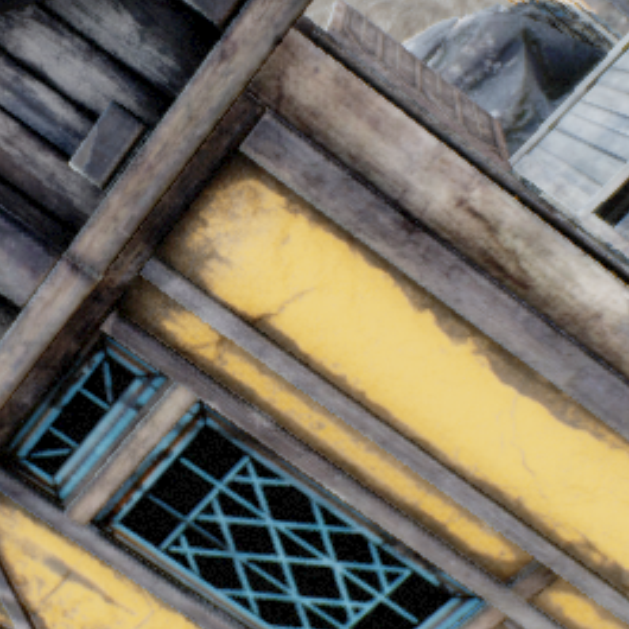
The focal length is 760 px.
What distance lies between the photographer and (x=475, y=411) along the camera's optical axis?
2791 millimetres

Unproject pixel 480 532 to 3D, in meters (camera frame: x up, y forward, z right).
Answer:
(-0.76, 3.00, 0.55)

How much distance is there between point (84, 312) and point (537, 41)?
14.4 m

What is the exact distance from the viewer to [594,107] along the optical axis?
7.10m

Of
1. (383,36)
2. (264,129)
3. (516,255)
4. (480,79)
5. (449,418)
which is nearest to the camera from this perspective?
(264,129)

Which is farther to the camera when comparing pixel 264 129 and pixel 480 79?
pixel 480 79

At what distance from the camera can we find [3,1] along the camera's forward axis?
1834 mm

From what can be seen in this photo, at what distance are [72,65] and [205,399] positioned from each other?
48.9 inches

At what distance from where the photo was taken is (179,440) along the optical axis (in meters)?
2.77

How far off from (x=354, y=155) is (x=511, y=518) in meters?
1.41

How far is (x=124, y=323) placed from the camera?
8.30 feet

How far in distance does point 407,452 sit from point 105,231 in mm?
1327

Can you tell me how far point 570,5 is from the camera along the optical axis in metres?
13.7

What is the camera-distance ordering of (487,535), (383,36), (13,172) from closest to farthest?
(13,172) → (487,535) → (383,36)

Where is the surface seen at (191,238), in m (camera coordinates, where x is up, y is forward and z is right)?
(0.25, 2.46, -0.42)

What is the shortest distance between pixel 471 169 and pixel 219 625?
6.43 feet

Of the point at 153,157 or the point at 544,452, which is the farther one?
the point at 544,452

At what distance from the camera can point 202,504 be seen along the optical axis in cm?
289

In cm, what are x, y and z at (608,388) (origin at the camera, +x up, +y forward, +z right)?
(-22, 274, 91)

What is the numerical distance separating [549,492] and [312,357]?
0.96 meters

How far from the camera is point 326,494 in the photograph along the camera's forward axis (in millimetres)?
2899

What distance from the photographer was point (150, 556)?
2.97 m

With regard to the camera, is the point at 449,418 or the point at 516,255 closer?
the point at 516,255
